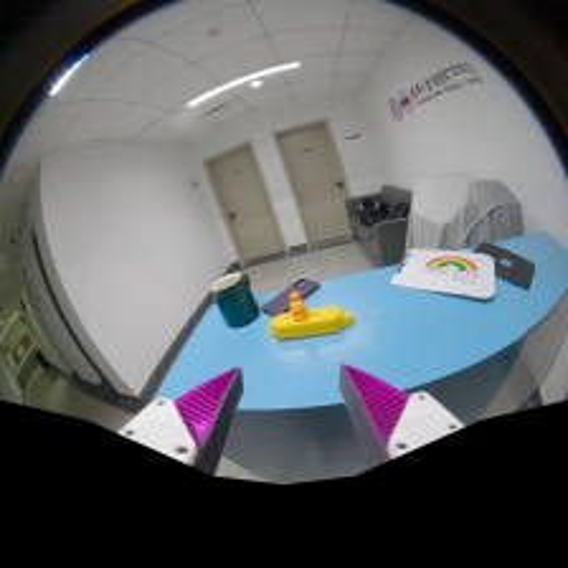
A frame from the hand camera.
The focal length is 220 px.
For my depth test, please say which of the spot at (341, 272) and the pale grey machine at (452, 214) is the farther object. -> the spot at (341, 272)
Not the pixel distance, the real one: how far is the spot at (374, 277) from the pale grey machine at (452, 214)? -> 21.9 inches
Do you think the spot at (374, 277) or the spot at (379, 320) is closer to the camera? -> the spot at (379, 320)
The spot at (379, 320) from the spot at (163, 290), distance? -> 93.1 inches
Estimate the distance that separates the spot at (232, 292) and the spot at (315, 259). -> 111.7 inches
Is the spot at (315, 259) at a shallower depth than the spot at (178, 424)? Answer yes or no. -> no
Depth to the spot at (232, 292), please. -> 20.4 inches
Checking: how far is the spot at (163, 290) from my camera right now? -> 87.2 inches
